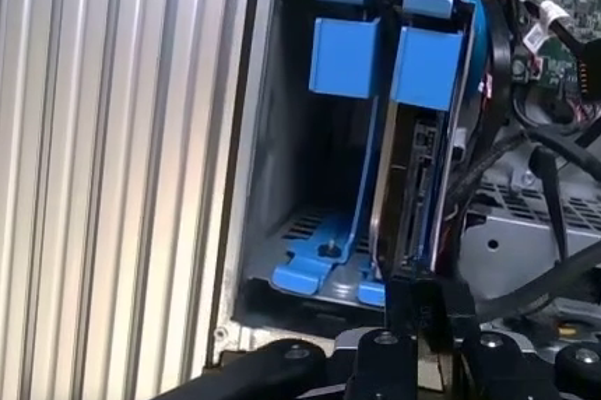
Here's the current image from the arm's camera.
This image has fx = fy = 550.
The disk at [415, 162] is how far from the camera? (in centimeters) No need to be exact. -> Depth: 20 cm.
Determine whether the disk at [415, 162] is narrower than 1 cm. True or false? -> false
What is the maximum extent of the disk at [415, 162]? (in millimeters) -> Looks like 58 mm.
